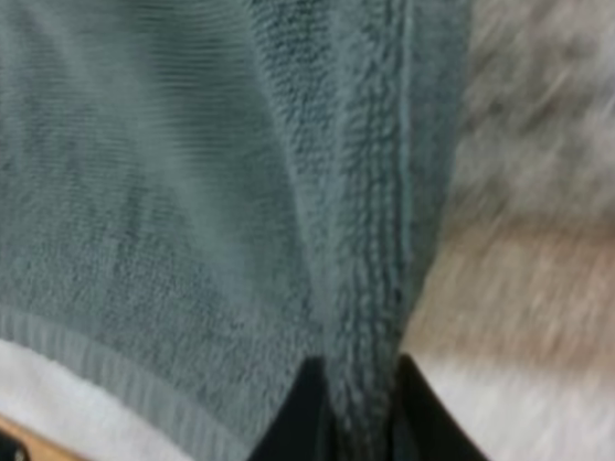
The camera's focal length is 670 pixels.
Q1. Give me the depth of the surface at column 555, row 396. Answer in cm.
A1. 16.1 cm.

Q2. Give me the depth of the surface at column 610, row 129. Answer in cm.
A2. Depth: 13.4 cm.

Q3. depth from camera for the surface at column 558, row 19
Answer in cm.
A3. Maybe 13.4 cm.

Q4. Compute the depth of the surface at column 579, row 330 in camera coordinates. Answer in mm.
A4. Depth: 152 mm.

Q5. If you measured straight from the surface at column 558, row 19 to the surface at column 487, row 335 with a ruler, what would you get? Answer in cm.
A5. It's about 7.7 cm.

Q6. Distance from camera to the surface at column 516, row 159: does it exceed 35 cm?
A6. no

